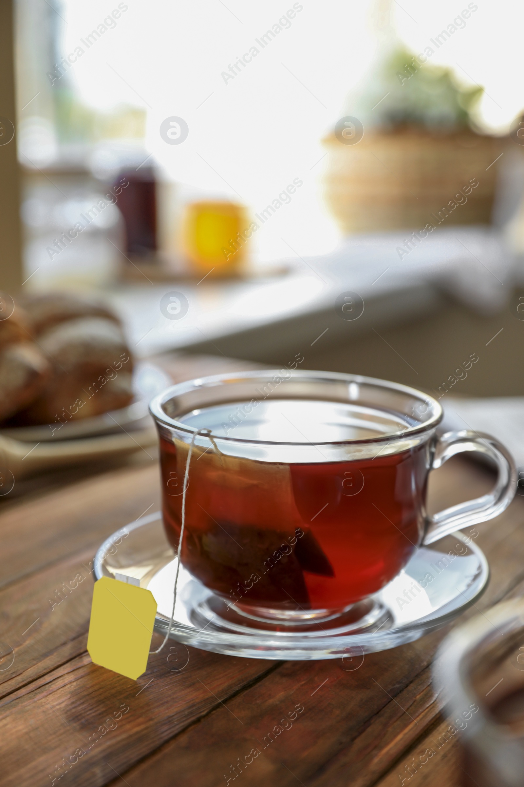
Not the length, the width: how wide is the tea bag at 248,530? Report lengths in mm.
My estimate is 42mm.

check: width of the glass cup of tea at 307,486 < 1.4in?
nope

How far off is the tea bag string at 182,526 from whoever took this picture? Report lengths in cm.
About 39.2cm.

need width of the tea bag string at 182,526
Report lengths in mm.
Around 1mm across.

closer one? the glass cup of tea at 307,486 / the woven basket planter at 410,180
I'd say the glass cup of tea.

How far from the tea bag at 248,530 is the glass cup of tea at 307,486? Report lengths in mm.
Roughly 25mm in a straight line.

